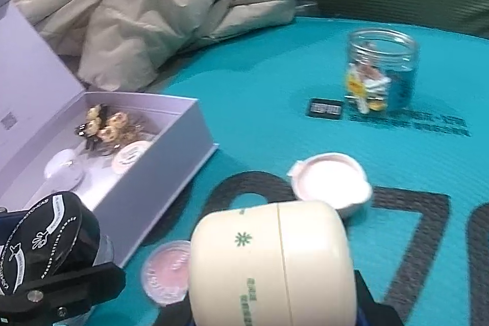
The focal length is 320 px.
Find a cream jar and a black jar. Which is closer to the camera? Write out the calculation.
Cream jar: pixel (273, 285), depth ≈ 7.8 cm
Black jar: pixel (43, 245), depth ≈ 11.2 cm
Comparison: 7.8 < 11.2
Closer: cream jar
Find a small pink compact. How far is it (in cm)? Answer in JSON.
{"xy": [168, 273], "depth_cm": 22.0}
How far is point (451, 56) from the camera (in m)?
0.40
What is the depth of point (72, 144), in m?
0.36
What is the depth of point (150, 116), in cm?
31.8
